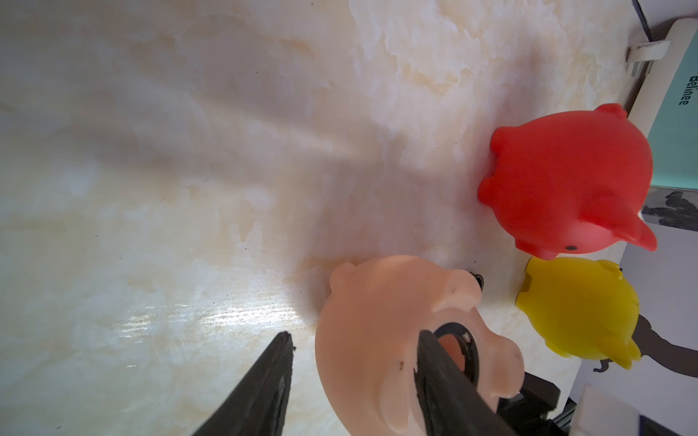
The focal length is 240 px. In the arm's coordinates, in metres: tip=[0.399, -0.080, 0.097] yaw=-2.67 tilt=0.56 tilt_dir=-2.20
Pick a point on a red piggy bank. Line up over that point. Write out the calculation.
Red piggy bank: pixel (565, 188)
Where the gripper would land: (292, 262)
Gap right in the image ~ 0.185 m
Gap up in the image ~ 0.043 m
Image right, in the arm's axes = (cos(yaw), sin(yaw)) = (cos(-2.67), sin(-2.67)) = (-0.891, -0.454)
Image up, in the arm's axes = (-sin(yaw), cos(yaw)) = (0.454, -0.891)
Move = gap right * image right + gap up * image up = 0.185 * (-0.891, -0.454) + 0.043 * (0.454, -0.891) = (-0.145, -0.122) m
Goal = tip + move = (0.399, -0.080) + (-0.145, -0.122) = (0.254, -0.202) m
Length of the move = sqrt((-0.145)**2 + (-0.122)**2) = 0.189 m
Already lined up (within 0.02 m)? 0.189 >= 0.02, so no
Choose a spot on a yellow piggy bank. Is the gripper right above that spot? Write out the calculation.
Yellow piggy bank: pixel (578, 300)
Where the gripper would land: (292, 262)
Gap right in the image ~ 0.313 m
Gap up in the image ~ -0.091 m
Image right, in the arm's axes = (cos(yaw), sin(yaw)) = (cos(-2.67), sin(-2.67)) = (-0.891, -0.454)
Image up, in the arm's axes = (-sin(yaw), cos(yaw)) = (0.454, -0.891)
Move = gap right * image right + gap up * image up = 0.313 * (-0.891, -0.454) + (-0.091) * (0.454, -0.891) = (-0.320, -0.061) m
Goal = tip + move = (0.399, -0.080) + (-0.320, -0.061) = (0.079, -0.141) m
Length of the move = sqrt((-0.320)**2 + (-0.061)**2) = 0.326 m
Lined up (within 0.02 m)? 0.326 >= 0.02, so no
